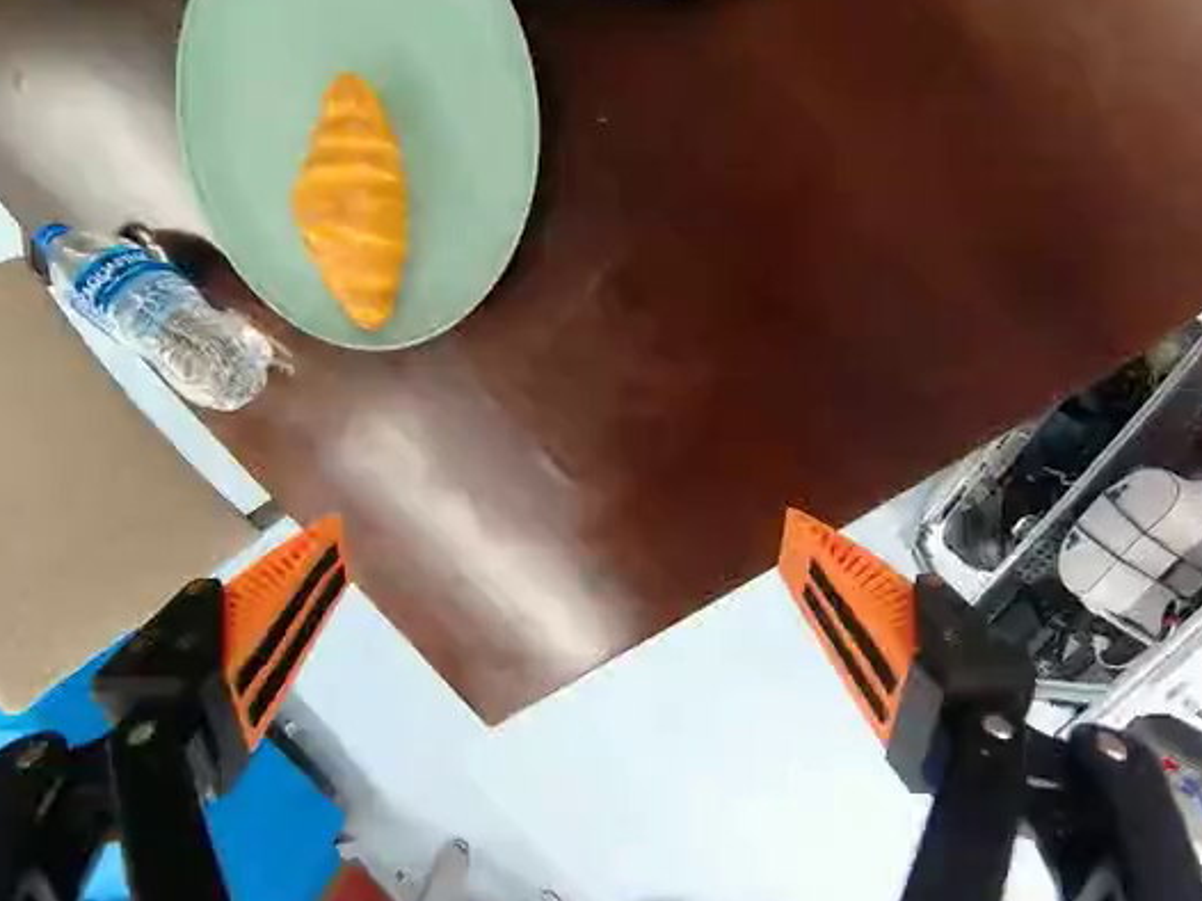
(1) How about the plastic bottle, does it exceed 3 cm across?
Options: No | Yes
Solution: Yes
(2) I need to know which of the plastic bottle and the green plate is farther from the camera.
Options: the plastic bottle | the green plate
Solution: the plastic bottle
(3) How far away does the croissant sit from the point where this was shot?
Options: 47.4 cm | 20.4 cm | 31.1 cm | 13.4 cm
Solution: 31.1 cm
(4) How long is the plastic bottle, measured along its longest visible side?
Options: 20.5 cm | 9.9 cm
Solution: 20.5 cm
